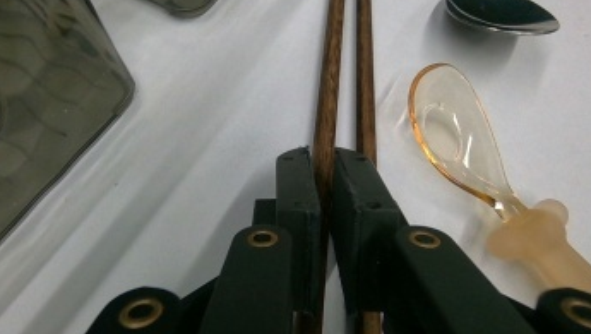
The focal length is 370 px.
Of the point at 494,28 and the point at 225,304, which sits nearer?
the point at 225,304

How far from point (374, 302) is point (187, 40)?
0.362ft

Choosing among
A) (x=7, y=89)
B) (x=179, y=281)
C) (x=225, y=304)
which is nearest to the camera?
(x=225, y=304)

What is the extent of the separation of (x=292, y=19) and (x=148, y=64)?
56mm

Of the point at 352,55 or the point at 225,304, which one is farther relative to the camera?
the point at 352,55

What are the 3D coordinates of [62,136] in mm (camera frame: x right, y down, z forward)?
(-66, -9, 103)

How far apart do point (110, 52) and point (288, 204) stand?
0.07 m

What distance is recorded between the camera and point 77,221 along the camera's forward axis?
0.11m

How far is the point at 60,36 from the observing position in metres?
0.09

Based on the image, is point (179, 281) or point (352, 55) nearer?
point (179, 281)

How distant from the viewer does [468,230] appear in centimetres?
11.2

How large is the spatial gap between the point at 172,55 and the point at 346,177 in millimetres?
85

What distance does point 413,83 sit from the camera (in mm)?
130

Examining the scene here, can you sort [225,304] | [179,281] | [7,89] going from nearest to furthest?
[225,304]
[7,89]
[179,281]

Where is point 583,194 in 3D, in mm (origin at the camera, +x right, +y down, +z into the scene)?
(90, 9, 118)

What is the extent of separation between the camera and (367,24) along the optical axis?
140mm

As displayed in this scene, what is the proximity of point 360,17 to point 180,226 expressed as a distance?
10.1cm

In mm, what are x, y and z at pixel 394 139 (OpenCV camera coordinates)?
(33, -9, 123)

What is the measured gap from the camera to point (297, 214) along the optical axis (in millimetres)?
76

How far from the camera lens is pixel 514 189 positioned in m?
0.12

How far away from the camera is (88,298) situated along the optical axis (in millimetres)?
100

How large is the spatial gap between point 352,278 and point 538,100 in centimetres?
10.2

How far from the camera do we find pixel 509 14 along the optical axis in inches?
5.14
